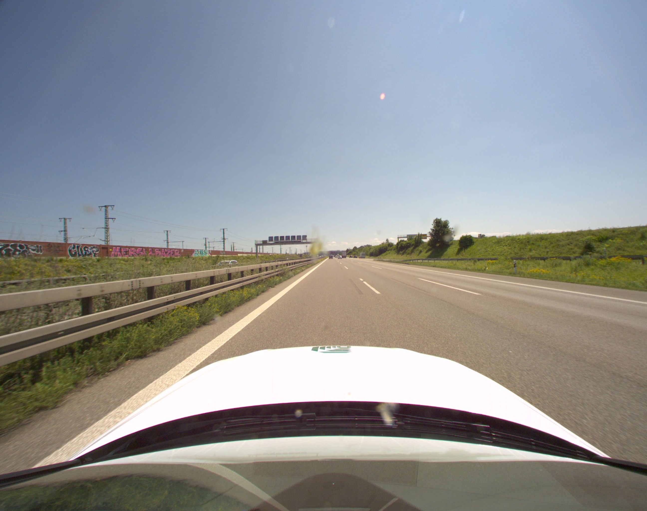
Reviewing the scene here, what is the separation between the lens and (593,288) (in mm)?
10420

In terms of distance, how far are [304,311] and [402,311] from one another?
104 inches

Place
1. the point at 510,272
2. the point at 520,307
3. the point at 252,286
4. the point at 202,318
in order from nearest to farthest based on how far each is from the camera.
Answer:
the point at 202,318 < the point at 520,307 < the point at 252,286 < the point at 510,272

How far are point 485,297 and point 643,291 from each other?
21.6 feet

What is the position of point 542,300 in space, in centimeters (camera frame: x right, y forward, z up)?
(696, 785, -147)

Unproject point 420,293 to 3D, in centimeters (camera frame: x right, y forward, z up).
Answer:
(359, 941, -152)

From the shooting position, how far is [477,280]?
1380cm

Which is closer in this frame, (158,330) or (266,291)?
(158,330)

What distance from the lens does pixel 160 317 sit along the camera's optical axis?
484cm

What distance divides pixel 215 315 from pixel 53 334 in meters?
2.82

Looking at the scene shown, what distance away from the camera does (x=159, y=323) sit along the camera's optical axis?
4261 mm

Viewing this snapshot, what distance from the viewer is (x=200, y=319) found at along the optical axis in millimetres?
5372

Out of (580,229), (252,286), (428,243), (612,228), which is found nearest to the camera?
(252,286)

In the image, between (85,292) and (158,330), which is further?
(158,330)

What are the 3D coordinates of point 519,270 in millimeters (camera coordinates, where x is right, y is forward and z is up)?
(15411, 19539, -1272)

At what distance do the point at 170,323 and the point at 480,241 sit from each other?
5876cm

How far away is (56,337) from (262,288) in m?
7.35

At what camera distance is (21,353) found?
2.66 m

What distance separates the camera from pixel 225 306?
6.53 meters

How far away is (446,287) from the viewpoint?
10955 mm

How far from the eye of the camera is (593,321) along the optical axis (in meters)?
5.31

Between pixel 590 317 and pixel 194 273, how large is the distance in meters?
9.79
